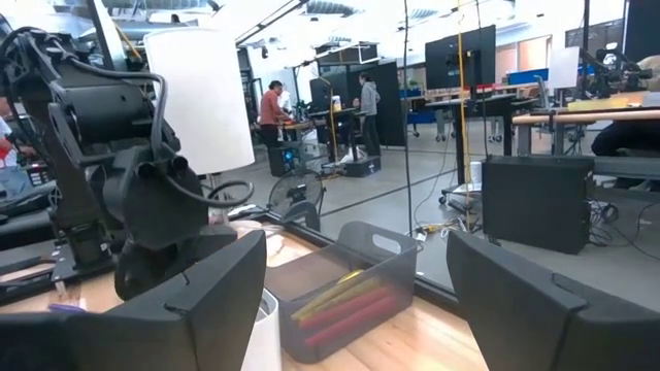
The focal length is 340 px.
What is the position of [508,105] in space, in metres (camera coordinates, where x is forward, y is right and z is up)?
(2.904, 1.563, 0.715)

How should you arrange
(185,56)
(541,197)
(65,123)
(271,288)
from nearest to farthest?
1. (65,123)
2. (271,288)
3. (185,56)
4. (541,197)

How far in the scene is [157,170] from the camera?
246mm

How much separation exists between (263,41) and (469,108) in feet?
11.77

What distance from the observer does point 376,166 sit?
183.97 inches

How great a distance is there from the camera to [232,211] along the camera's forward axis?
2.844ft

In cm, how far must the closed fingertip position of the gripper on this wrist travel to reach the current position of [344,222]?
294.9

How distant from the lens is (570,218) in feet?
6.63

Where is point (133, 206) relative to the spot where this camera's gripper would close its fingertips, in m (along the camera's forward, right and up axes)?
(0.127, -0.150, 0.005)

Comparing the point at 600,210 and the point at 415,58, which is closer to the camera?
the point at 600,210

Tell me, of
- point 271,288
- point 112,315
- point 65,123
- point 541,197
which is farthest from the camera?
point 541,197

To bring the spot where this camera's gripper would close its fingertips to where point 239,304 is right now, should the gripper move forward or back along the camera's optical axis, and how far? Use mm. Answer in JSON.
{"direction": "back", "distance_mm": 28}

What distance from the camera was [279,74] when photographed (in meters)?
5.11

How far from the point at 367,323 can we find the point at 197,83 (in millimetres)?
478

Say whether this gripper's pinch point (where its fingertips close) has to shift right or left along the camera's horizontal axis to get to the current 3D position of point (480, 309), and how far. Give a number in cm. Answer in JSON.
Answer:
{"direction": "right", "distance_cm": 3.0}

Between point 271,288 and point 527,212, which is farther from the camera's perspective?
point 527,212

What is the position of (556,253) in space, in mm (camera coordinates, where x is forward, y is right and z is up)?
(2108, 1439, -416)

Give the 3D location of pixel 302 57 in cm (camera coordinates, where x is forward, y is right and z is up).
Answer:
(510.9, -41.2, 199.2)

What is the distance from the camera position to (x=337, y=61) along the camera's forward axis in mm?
5107

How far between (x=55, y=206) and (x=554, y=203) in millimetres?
2380

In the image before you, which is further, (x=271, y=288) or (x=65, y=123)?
(x=271, y=288)

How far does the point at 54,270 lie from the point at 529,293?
81.5cm

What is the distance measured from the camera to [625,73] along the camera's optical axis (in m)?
2.00

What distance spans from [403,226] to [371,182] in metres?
1.43

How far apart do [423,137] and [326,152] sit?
147.2 centimetres

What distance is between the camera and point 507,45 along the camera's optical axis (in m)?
4.75

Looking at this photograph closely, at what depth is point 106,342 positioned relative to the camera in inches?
1.52
